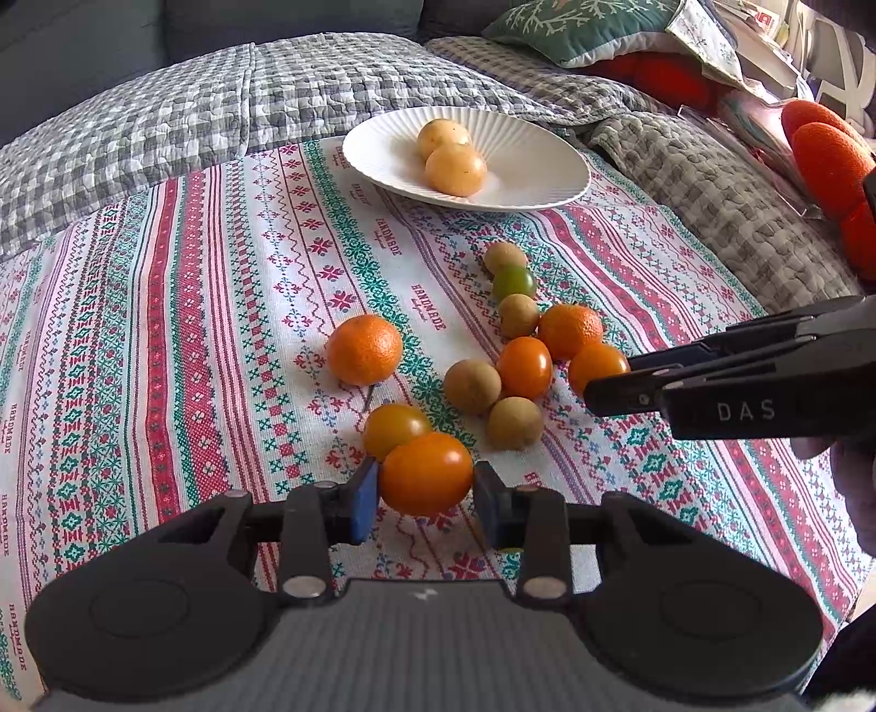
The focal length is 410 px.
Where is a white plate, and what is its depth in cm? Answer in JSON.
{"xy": [536, 171], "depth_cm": 33.0}
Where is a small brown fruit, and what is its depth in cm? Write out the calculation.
Position in the image: (472, 384)
Opposite edges: (444, 381), (500, 392)
Apparent span = √((500 - 444)² + (392 - 381)²) = 57 px
Real span ≈ 2.8 cm
Depth = focal length × real span / apparent span = 410 × 2.8 / 57 = 20.1 cm
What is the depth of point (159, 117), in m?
0.30
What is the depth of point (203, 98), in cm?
31.8
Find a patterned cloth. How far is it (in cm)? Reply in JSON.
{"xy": [165, 374], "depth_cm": 20.5}
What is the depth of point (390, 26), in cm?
63.0
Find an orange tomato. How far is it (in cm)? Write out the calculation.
Position in the image: (524, 364)
Opposite edges: (496, 368), (552, 368)
Apparent span = 552 - 496 = 56 px
Real span ≈ 2.9 cm
Depth = focal length × real span / apparent span = 410 × 2.9 / 56 = 21.2 cm
